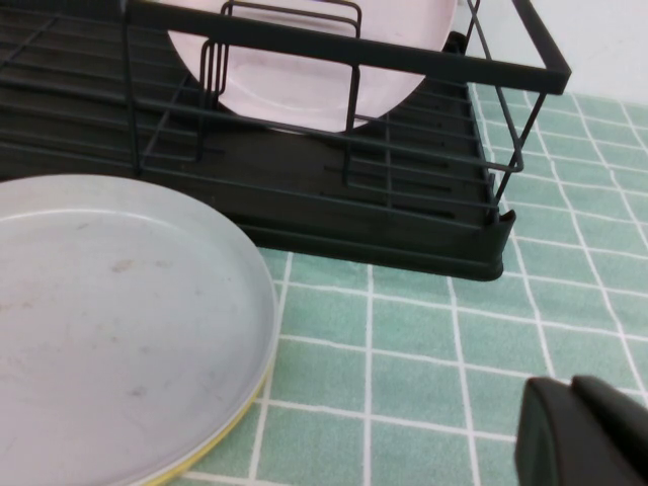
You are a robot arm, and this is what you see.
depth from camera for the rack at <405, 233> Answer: Roughly 35.5 centimeters from the viewpoint.
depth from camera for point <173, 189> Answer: Roughly 35.3 centimeters from the viewpoint.
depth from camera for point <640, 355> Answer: Roughly 33.4 centimeters from the viewpoint.
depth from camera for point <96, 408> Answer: Roughly 25.6 centimeters from the viewpoint.
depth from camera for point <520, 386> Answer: Roughly 30.4 centimeters from the viewpoint.
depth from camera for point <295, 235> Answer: Roughly 34.8 centimeters from the viewpoint.
